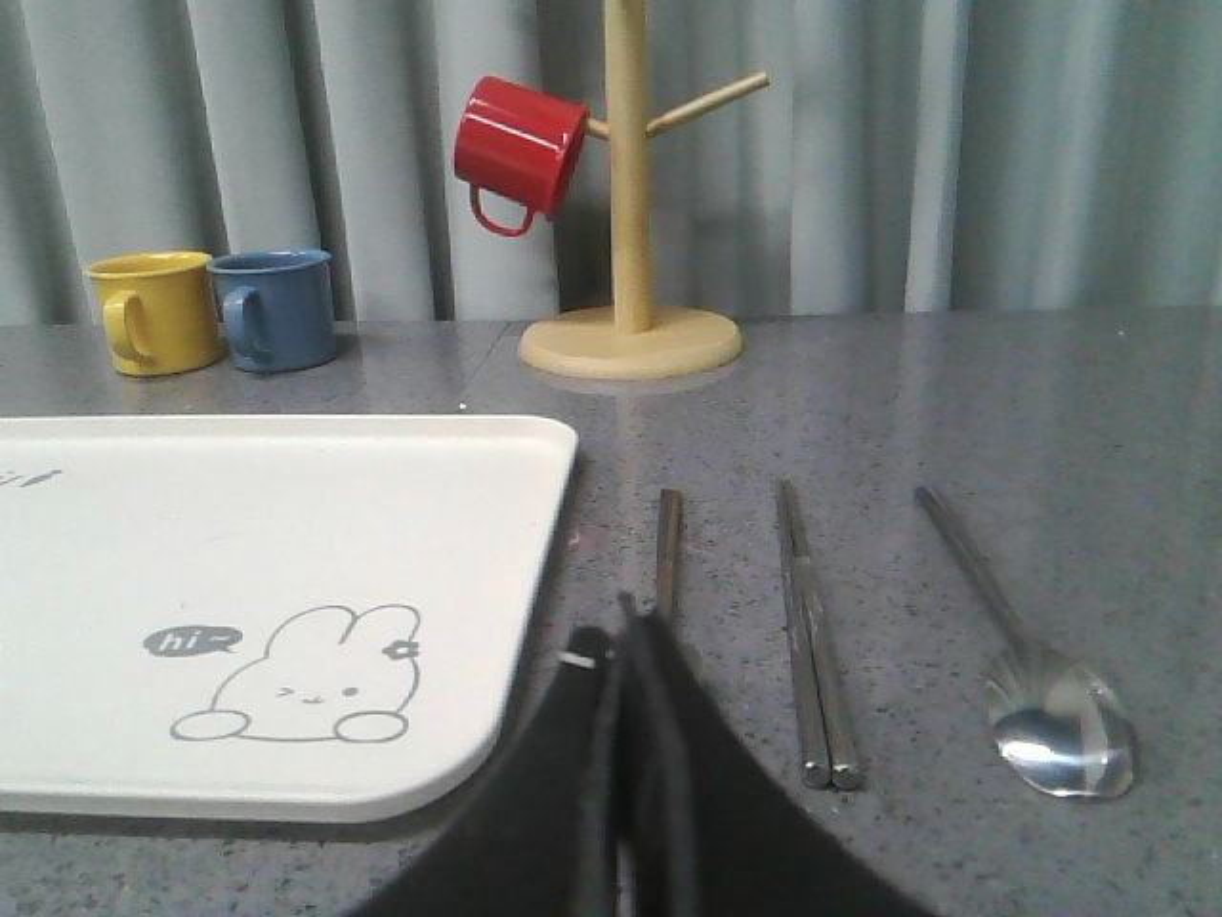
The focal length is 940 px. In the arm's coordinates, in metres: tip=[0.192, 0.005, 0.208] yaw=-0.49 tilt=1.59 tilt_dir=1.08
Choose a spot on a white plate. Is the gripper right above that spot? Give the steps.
White plate: at (264, 616)
Spot straight below the gripper: below the picture
Error right in the picture ≈ -0.128 m
Error up in the picture ≈ 0.185 m
Picture right, in the arm's axes = (cos(yaw), sin(yaw)) = (cos(-0.49), sin(-0.49)) = (0.882, -0.471)
Picture up, in the arm's axes = (-sin(yaw), cos(yaw)) = (0.471, 0.882)
Move = error right × picture right + error up × picture up = -0.128 × (0.882, -0.471) + 0.185 × (0.471, 0.882) = (-0.026, 0.223) m
Target = tip + move = (0.192, 0.005) + (-0.026, 0.223) = (0.166, 0.228) m
Distance to move = √((-0.026)² + 0.223²) = 0.225 m
Lined up (within 0.02 m)? 0.225 ≥ 0.02, so no
